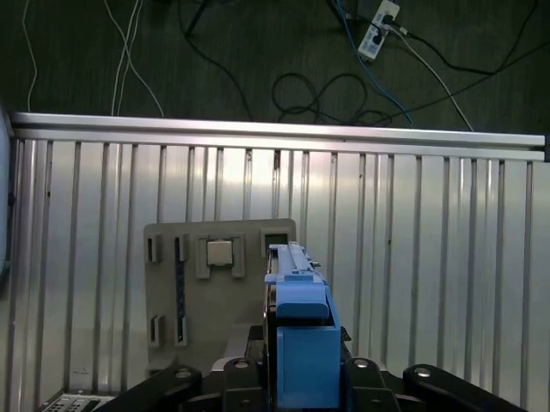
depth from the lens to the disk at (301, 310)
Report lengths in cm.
The depth is 11.5 centimeters.

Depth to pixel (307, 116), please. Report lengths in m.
Approximately 1.328 meters.

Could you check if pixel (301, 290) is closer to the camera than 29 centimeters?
Yes.

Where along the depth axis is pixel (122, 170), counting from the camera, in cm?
It's 47.5 centimeters away.

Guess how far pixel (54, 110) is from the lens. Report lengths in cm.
Looks like 133.9 centimeters.

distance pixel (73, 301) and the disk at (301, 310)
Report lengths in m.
Just about 0.466 meters.

